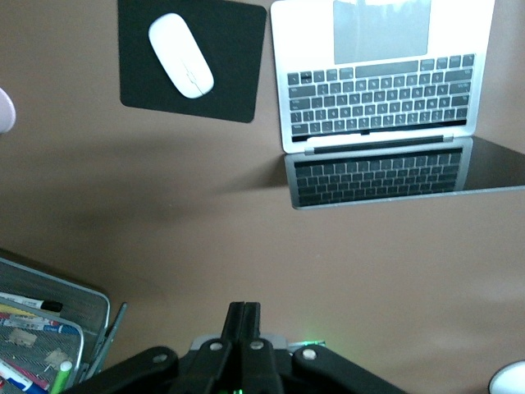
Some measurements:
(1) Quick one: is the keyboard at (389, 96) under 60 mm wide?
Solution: no
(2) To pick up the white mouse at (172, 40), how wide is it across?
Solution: 55 mm
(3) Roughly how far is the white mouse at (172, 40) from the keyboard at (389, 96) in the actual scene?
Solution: 323 mm
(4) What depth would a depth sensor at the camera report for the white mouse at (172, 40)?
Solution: 433 mm
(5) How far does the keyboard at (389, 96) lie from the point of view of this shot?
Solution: 477 mm
